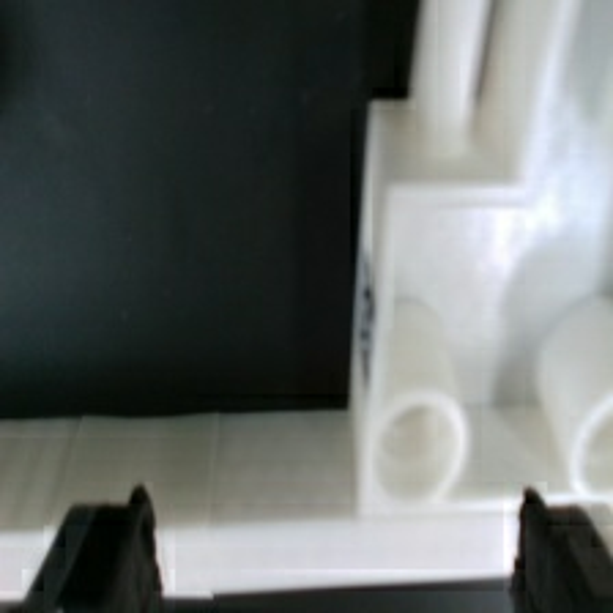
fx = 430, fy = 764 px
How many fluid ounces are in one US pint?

16 fluid ounces

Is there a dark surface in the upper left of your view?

Yes, the upper left of the view is filled by a dark, nearly black surface.

How far away does the spot at (192, 461) sit from the point where this was shot? No need to be exact.

Close to 154 millimeters.

Distance of pixel (532, 299) from the lens? No need to be exact.

Looks like 150 millimeters.

Checking: how far is pixel (61, 225) from my camera right now? No need to be exact.

It's roughly 136 millimeters from the lens.

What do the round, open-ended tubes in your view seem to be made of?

They seem to be made of white plastic.

Pixel (493, 86): less than 300 millimeters from camera? Answer yes or no.

Yes.

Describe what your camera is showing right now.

A blurry close-up shows a white structure with hollow tubes on the right, a pale strip running along the bottom, a dark surface at the upper left, and two black gripper fingertips at the lower edge.

